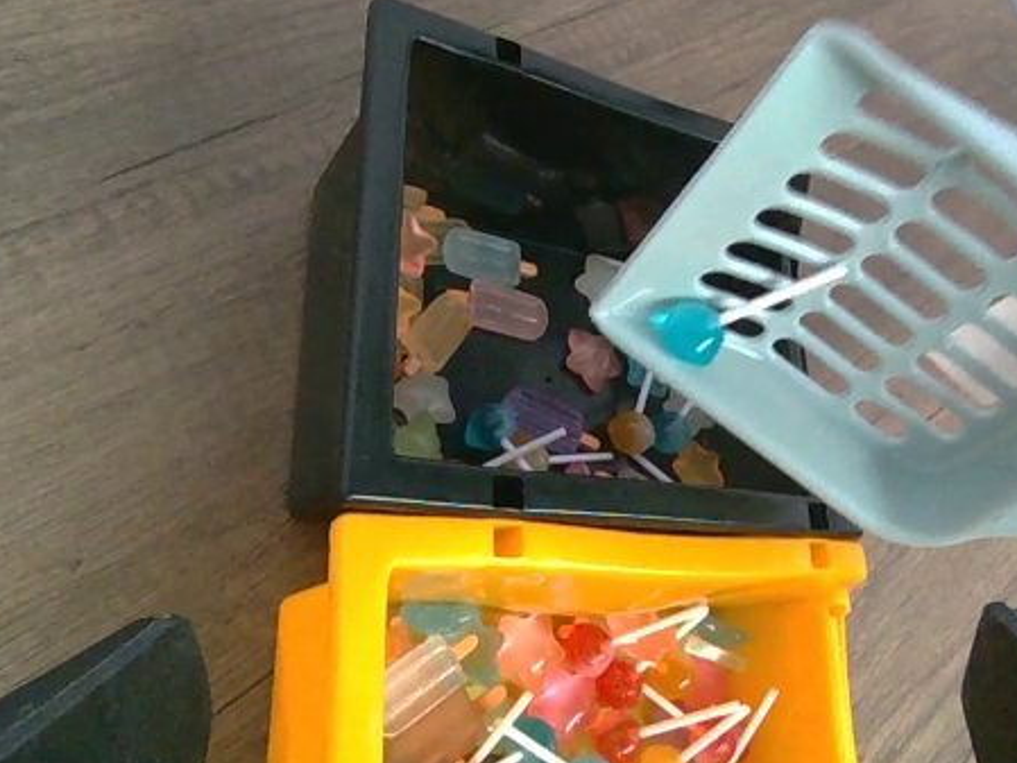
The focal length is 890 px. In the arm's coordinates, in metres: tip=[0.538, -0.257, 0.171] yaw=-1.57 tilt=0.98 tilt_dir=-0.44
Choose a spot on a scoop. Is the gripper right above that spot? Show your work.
Scoop: at (936, 336)
Where the gripper would land: (353, 693)
Offset right in the picture ≈ 0.106 m
Offset up in the picture ≈ 0.072 m
Picture right, in the arm's axes = (cos(yaw), sin(yaw)) = (cos(-1.57), sin(-1.57)) = (0.001, -1.000)
Picture up, in the arm's axes = (-sin(yaw), cos(yaw)) = (1.000, 0.001)
Move = offset right * picture right + offset up * picture up = 0.106 * (0.001, -1.000) + 0.072 * (1.000, 0.001) = (0.072, -0.106) m
Goal = tip + move = (0.538, -0.257) + (0.072, -0.106) = (0.610, -0.363) m
Length of the move = sqrt(0.072^2 + (-0.106)^2) = 0.128 m
Lined up (within 0.02 m)? 0.128 >= 0.02, so no
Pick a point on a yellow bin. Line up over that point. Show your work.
Yellow bin: at (359, 607)
Where the gripper would land: (353, 693)
Offset right in the picture ≈ 0.000 m
Offset up in the picture ≈ 0.014 m
Picture right, in the arm's axes = (cos(yaw), sin(yaw)) = (cos(-1.57), sin(-1.57)) = (0.001, -1.000)
Picture up, in the arm's axes = (-sin(yaw), cos(yaw)) = (1.000, 0.001)
Move = offset right * picture right + offset up * picture up = 0.000 * (0.001, -1.000) + 0.014 * (1.000, 0.001) = (0.014, 0.000) m
Goal = tip + move = (0.538, -0.257) + (0.014, 0.000) = (0.552, -0.257) m
Length of the move = sqrt(0.014^2 + 0.000^2) = 0.014 m
Lined up to begin with (within 0.02 m)? 0.014 < 0.02, so yes
